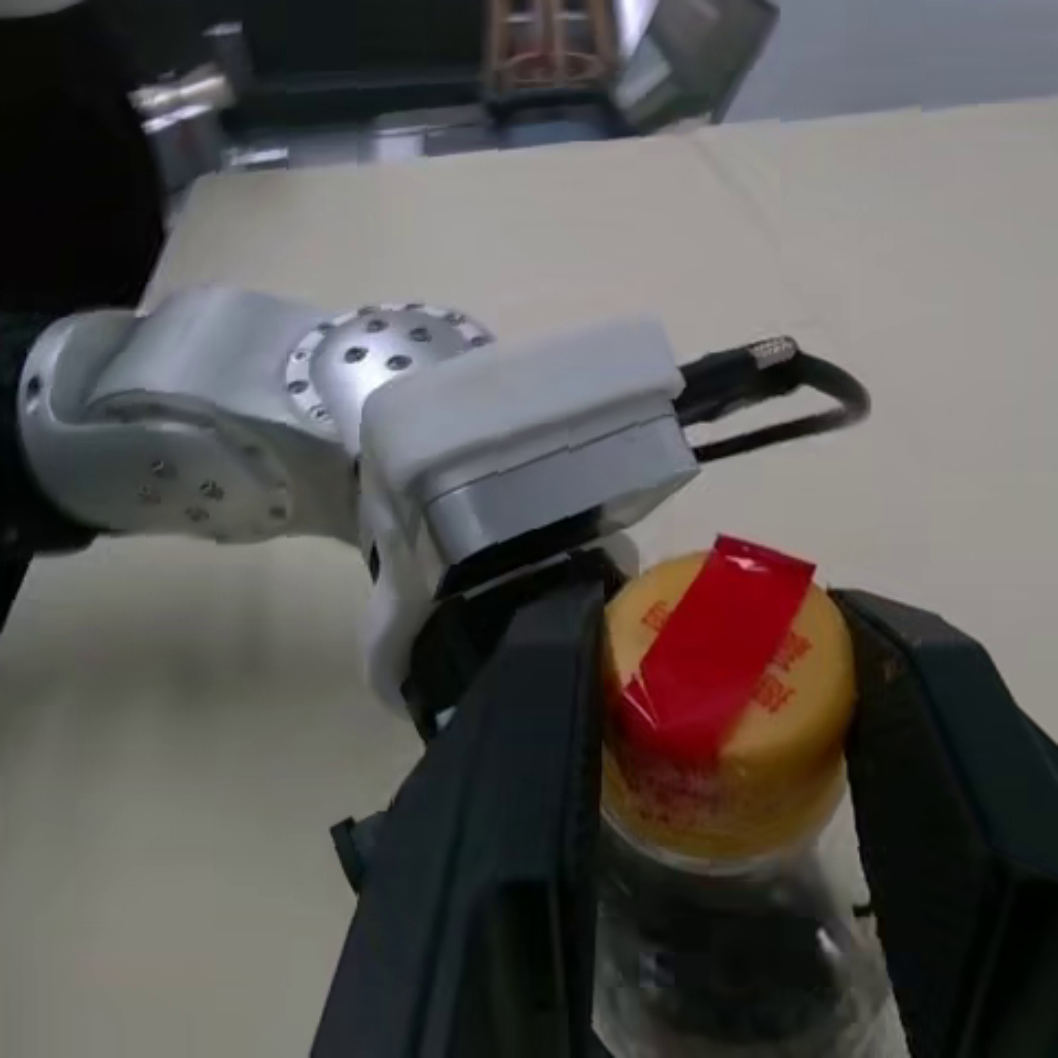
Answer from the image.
Query: Can I get the width of the red label? Answer in inches. Answer in a sentence.
Result: The real-world width of the red label is close to 0.5 in.
Query: Depth of the yellow cap from the viewer? Answer in inches. Answer in a sentence.
Result: Seen from the camera, the yellow cap lies at a depth of 3.3 in.
